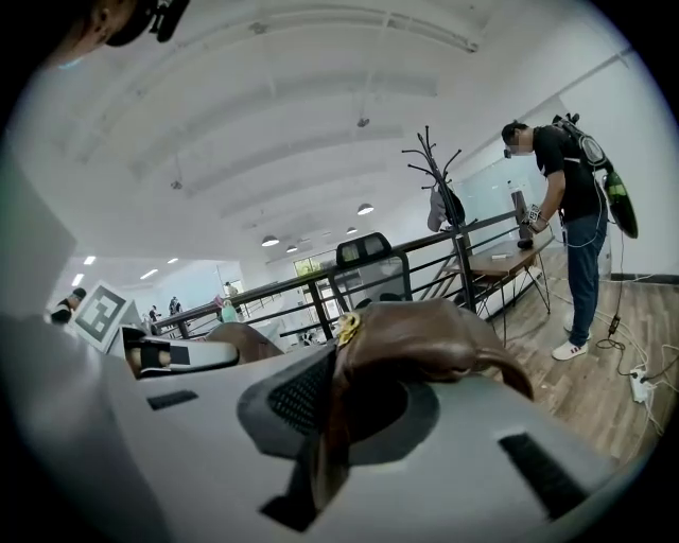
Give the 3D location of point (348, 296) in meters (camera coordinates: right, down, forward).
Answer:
(0.051, 0.181, 0.993)

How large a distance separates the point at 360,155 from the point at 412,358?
463.2 cm

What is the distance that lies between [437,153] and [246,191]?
15.888 ft

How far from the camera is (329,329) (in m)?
1.219

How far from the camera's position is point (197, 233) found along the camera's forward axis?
161.69 inches

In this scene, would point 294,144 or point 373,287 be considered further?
point 294,144

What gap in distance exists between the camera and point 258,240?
5.410 m

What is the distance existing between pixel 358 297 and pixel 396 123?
3.832 metres

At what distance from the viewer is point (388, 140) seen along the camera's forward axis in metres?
3.167

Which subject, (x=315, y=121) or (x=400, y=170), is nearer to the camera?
(x=315, y=121)

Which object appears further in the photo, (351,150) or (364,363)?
(351,150)

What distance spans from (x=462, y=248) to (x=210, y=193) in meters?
5.050

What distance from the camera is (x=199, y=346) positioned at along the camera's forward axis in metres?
0.128

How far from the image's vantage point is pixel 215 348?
0.435ft

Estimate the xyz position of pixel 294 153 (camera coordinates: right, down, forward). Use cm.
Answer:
(-103.6, -257.8, 308.1)

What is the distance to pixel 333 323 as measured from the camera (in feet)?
4.094

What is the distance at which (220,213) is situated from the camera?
13.219ft

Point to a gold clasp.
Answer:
[347,327]
